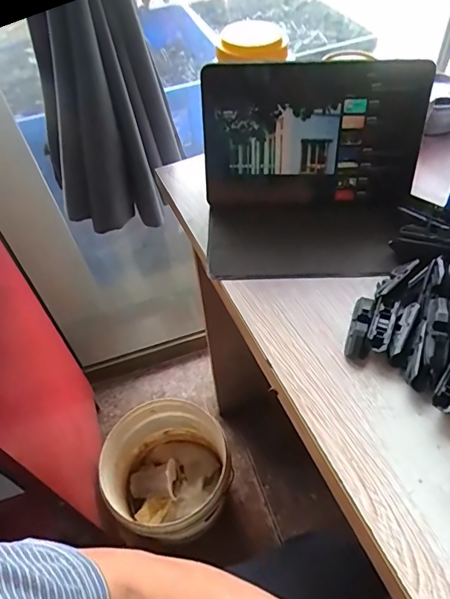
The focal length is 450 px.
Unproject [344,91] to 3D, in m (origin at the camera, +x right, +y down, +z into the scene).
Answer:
(0.133, -0.233, 0.500)

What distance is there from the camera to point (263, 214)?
1.886ft

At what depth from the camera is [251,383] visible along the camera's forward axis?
3.617ft

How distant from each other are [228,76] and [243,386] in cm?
75.7

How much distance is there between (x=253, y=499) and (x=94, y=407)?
0.495 metres

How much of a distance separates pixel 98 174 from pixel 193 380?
0.762m

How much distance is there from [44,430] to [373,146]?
3.707ft

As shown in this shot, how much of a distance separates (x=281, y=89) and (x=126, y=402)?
3.211ft

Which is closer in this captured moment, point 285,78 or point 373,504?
point 373,504

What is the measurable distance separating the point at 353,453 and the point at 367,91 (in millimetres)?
386

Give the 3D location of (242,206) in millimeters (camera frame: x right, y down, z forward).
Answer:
(23, -121, 578)

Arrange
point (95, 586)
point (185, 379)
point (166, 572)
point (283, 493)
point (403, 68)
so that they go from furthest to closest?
1. point (185, 379)
2. point (283, 493)
3. point (403, 68)
4. point (166, 572)
5. point (95, 586)

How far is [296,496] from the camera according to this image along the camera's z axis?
104.8cm

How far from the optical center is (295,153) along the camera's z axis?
1.786 ft

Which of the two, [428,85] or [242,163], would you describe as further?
[242,163]

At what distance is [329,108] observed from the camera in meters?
0.513

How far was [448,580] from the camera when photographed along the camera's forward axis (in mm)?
324

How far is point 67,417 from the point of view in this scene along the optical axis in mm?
1243

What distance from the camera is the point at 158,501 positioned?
40.40 inches

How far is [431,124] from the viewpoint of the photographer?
2.080 feet

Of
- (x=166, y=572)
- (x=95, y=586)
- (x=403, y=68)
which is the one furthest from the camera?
(x=403, y=68)

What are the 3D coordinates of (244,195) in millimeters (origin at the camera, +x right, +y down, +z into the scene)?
(25, -135, 575)

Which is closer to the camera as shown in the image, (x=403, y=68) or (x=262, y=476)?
(x=403, y=68)
